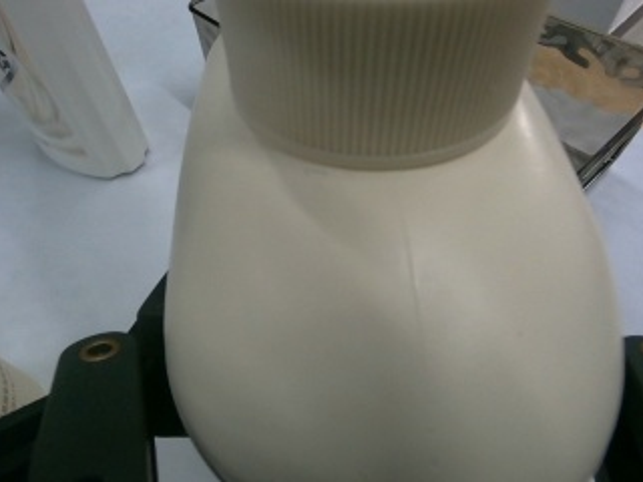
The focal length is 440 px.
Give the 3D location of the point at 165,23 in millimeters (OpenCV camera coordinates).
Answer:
(-154, -216, 427)

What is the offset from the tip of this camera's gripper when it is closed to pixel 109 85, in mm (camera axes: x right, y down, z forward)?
(-134, -101, 148)

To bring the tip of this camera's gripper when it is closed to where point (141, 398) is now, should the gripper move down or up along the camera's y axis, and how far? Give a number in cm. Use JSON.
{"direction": "down", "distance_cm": 1.8}

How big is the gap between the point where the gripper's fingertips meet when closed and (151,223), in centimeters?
20.1

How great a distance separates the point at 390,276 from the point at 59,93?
26.0cm

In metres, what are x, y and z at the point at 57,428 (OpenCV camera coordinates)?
(-0.037, 0.026, 0.060)

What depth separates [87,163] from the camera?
287mm

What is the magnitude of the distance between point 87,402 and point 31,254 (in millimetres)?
247

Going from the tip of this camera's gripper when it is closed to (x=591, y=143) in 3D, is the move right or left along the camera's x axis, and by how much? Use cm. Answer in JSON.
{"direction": "right", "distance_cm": 17.6}

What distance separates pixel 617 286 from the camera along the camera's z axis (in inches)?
9.62

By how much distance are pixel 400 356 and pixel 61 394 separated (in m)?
0.052

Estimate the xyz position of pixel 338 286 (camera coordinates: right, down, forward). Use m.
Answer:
(0.002, 0.006, 0.060)

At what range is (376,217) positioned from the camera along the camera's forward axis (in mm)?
63

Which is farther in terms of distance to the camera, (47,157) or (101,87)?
(47,157)

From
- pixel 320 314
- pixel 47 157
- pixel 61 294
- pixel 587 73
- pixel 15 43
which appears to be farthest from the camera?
pixel 47 157

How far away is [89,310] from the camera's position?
24.1cm

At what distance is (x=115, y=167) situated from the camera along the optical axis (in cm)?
29.3

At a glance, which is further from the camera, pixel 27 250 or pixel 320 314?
pixel 27 250

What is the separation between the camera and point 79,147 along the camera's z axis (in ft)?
0.903

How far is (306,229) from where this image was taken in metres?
0.063

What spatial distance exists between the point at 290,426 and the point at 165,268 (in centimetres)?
21.6

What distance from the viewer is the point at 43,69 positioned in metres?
0.232

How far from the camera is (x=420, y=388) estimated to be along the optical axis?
57 mm

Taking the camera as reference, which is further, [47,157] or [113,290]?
[47,157]

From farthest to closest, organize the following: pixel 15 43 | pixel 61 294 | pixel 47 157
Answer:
pixel 47 157, pixel 61 294, pixel 15 43

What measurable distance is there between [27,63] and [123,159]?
0.257 ft

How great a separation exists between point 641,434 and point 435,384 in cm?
3.4
